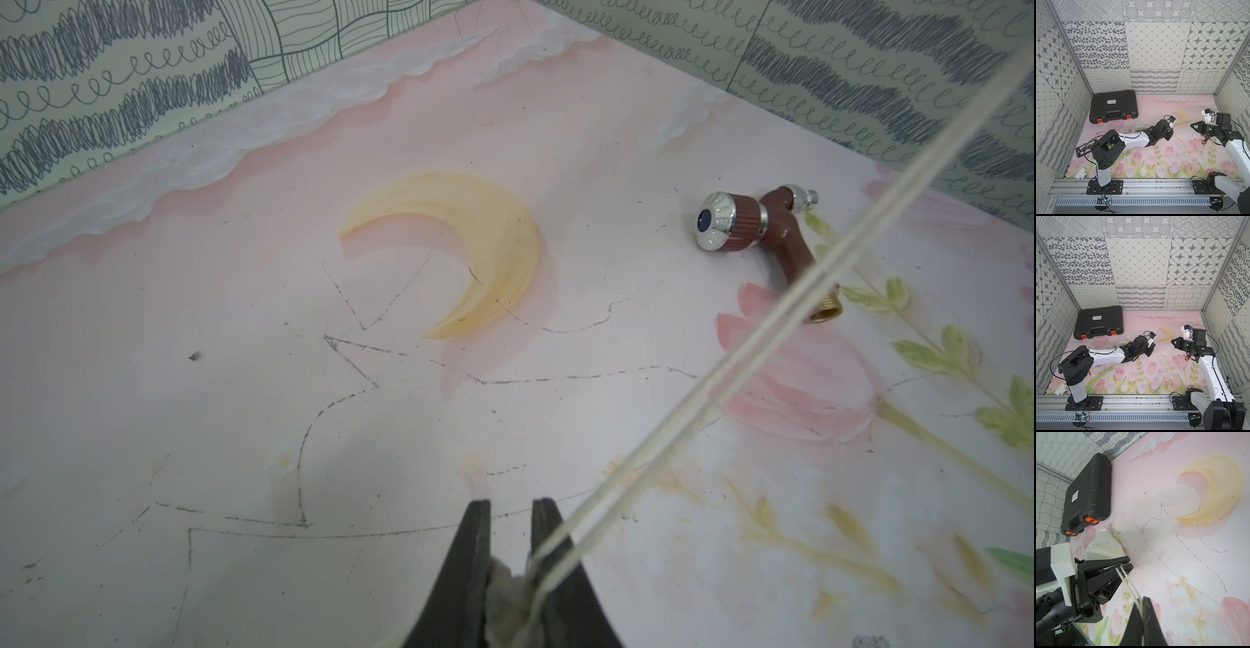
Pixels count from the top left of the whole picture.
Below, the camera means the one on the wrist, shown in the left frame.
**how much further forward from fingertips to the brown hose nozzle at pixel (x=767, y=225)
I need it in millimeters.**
194 millimeters

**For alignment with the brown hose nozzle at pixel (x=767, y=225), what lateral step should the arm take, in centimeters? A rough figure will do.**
right: 18 centimeters

